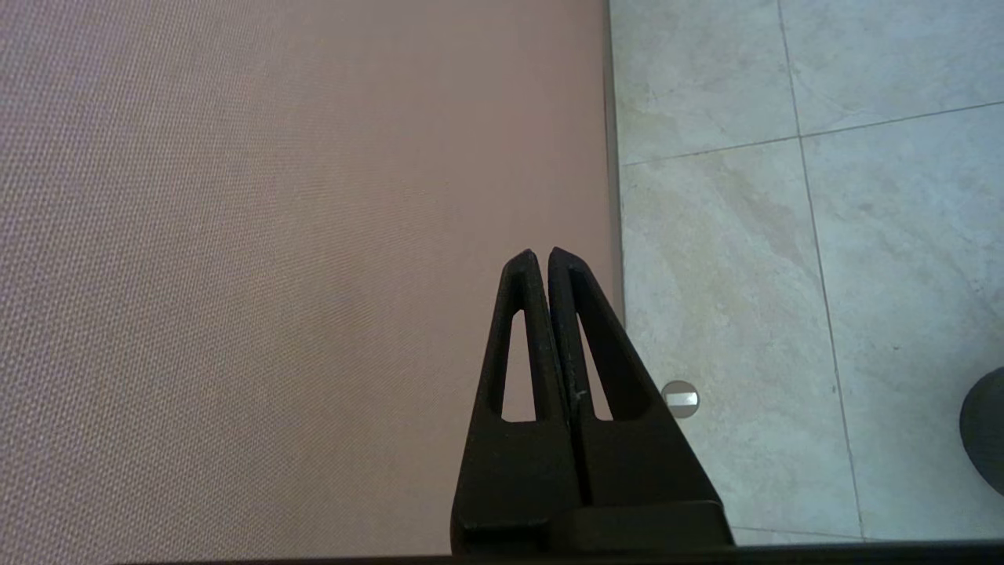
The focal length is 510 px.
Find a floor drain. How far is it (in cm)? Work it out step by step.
Position in the image: (681, 397)
Edges: (672, 381), (691, 415)
Apparent size = √((691 − 672)² + (415 − 381)²) = 39 px
Real size ≈ 5.8 cm
Distance = focal length × real size ÷ apparent size = 510 × 5.8 ÷ 39 = 75.8 cm
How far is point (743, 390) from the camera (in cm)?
77.3
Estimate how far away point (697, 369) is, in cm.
80.7
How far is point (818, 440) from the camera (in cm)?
71.6
